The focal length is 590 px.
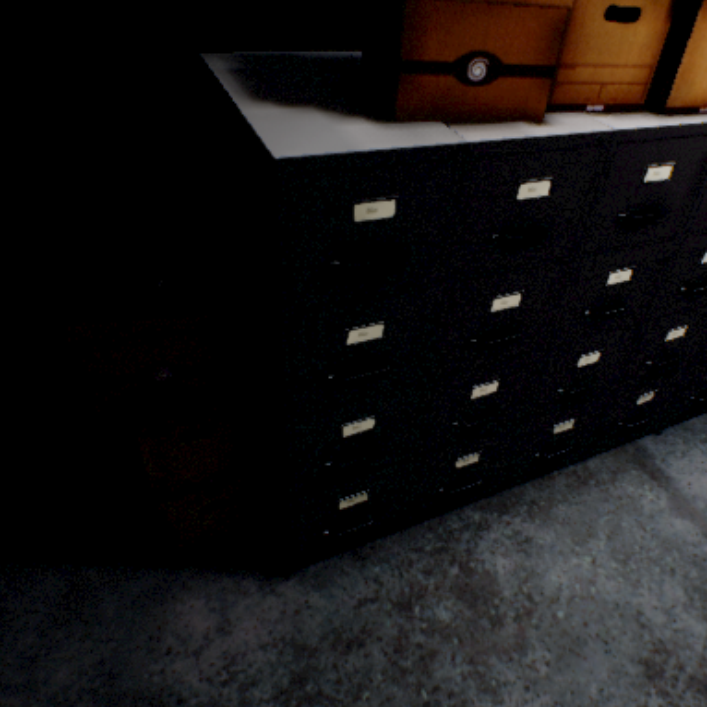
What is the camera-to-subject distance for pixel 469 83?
1.17 m

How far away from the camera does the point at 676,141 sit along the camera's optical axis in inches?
53.1

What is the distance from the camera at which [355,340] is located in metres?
1.37

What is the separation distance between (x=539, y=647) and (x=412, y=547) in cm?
47

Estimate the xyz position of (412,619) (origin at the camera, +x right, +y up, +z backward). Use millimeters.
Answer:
(191, -773, -1798)

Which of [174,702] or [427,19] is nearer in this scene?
[427,19]

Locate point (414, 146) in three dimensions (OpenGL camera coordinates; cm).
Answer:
(12, 40, -110)

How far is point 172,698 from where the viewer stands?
1651 millimetres

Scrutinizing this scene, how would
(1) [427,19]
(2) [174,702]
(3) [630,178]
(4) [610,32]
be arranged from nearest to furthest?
(1) [427,19], (4) [610,32], (3) [630,178], (2) [174,702]

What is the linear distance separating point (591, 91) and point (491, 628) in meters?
1.51

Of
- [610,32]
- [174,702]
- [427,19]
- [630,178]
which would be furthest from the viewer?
[174,702]

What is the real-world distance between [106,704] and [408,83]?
167 centimetres

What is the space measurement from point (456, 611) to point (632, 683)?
0.52 metres

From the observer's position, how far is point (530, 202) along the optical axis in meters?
1.30

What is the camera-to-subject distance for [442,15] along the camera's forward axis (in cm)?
108

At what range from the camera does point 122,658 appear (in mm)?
1725

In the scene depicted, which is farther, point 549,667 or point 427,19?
point 549,667

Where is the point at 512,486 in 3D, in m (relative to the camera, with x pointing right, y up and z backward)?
(0.60, -0.47, -2.15)

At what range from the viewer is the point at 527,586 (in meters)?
1.87

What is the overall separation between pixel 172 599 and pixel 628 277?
162 cm

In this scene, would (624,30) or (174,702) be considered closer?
(624,30)

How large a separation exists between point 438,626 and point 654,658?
639mm

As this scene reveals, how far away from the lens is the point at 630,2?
46.8 inches
